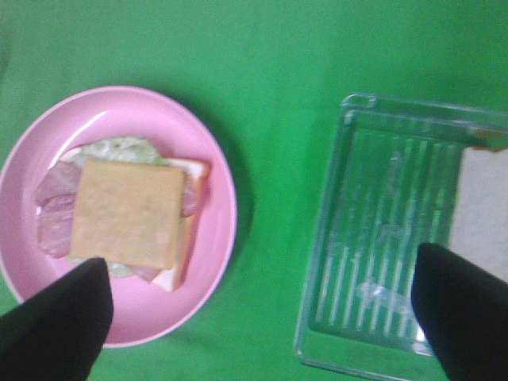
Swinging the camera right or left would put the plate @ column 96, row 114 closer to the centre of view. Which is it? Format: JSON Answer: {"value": "left"}
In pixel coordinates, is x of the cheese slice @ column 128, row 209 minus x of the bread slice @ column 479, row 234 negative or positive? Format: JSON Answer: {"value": "negative"}
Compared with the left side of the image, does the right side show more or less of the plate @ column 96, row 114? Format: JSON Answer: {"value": "less"}
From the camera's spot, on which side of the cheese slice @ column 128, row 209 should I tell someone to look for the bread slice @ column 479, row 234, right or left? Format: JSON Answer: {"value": "right"}
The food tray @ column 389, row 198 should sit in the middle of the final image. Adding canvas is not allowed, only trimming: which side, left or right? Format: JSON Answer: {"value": "left"}
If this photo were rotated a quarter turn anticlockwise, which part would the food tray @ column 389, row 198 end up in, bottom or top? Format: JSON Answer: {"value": "top"}
